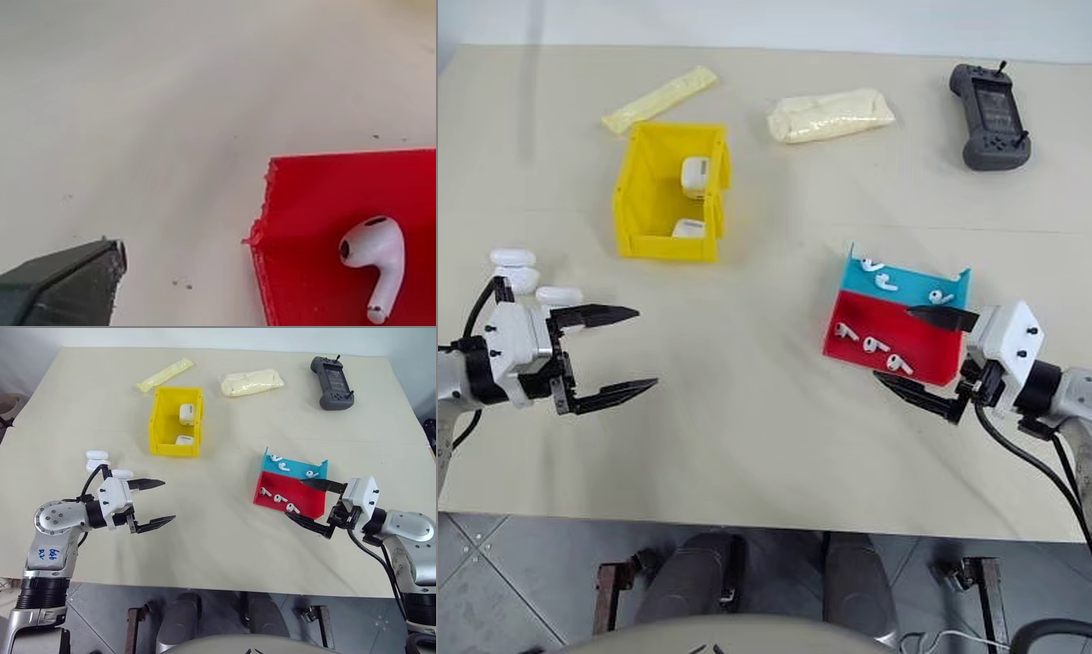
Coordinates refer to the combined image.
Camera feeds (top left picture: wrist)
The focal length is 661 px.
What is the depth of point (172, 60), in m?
0.28
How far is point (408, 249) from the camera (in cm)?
21.7
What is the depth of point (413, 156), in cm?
19.2
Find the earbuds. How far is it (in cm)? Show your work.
Position in the image: (389, 251)
Edge pixels: (360, 222), (397, 298)
Size in pixels = √((397 − 360)² + (298 − 222)²) = 85 px
Physical size ≈ 2.5 cm
Depth = focal length × physical size / size in pixels = 661 × 2.5 / 85 = 19.4 cm
